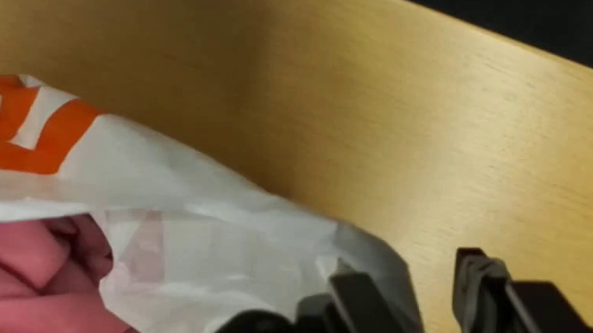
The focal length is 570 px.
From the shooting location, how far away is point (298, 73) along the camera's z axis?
1.176ft

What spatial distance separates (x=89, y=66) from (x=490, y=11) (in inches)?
38.01

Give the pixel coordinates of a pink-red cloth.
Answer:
[20, 319]

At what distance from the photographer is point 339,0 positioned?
34.3cm

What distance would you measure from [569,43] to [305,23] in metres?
0.976

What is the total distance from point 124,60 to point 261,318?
0.946 feet

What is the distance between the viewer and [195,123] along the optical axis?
14.81 inches

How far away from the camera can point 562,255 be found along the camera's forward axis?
14.93 inches

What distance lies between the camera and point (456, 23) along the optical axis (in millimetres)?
341

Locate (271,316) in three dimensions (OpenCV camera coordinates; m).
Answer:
(-0.005, 0.031, 0.116)

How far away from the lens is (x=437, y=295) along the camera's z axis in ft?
1.302

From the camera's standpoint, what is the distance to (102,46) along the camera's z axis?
0.366 meters

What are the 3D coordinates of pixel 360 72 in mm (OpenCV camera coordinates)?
(39, -58, 355)

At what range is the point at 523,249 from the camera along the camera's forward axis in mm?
381
